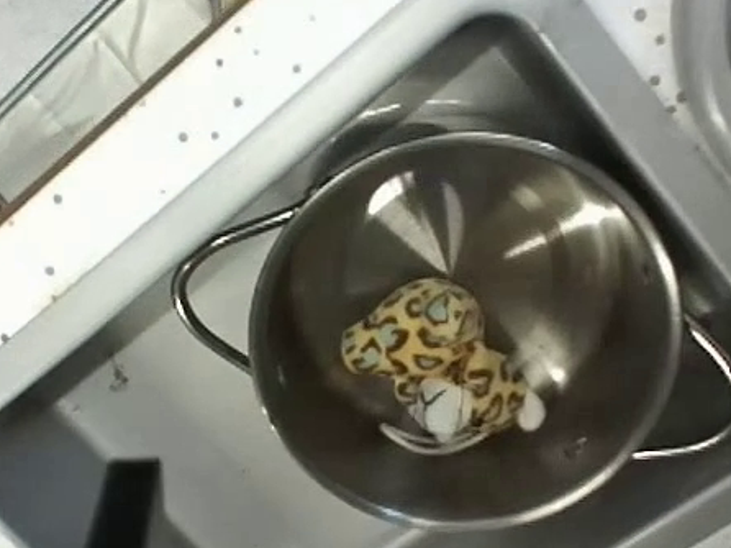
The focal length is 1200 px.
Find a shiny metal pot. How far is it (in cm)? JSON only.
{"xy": [592, 263], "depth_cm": 34.7}
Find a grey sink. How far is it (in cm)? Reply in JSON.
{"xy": [223, 493], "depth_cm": 42.7}
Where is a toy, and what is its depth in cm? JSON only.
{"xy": [423, 330], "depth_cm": 36.7}
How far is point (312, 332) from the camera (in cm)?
37.6
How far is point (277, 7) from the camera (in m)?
0.309
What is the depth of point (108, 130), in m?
0.328
